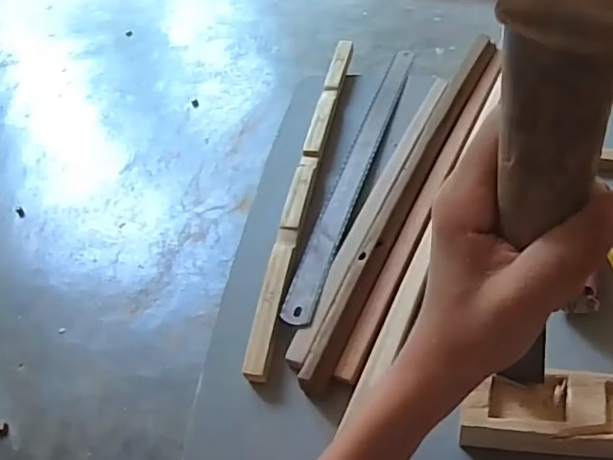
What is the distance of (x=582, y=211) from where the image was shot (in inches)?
6.67

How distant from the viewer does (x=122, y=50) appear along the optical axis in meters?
1.640

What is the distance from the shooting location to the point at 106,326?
3.305 ft

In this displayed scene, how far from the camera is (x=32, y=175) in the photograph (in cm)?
130.7

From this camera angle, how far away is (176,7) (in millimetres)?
1813

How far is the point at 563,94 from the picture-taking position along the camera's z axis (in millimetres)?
142

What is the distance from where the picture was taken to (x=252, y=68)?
1.404m

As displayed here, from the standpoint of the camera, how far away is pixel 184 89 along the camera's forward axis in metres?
1.402

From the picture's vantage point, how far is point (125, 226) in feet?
3.783

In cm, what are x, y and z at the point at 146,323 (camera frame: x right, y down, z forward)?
(-28.6, 15.2, 99.3)

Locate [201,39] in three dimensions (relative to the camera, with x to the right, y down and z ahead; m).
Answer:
(-0.311, -0.530, 1.558)
